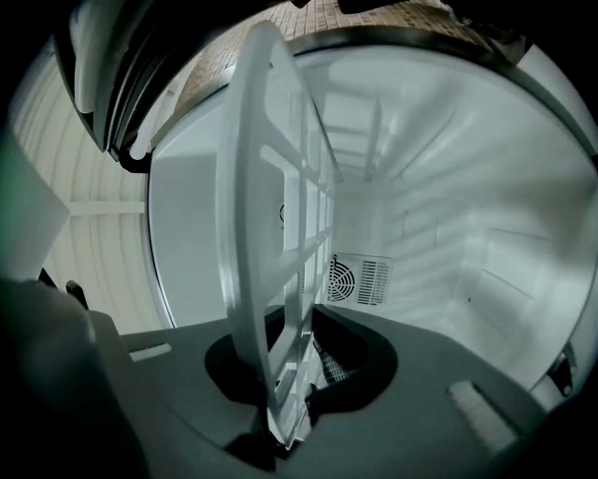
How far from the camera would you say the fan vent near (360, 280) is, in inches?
9.6 inches.
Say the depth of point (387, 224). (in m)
0.221 metres.
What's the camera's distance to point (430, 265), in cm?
19.7 centimetres.
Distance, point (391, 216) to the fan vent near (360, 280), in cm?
12.7 centimetres.
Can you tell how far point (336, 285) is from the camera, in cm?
25.7 centimetres.
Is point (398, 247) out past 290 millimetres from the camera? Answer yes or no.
No.
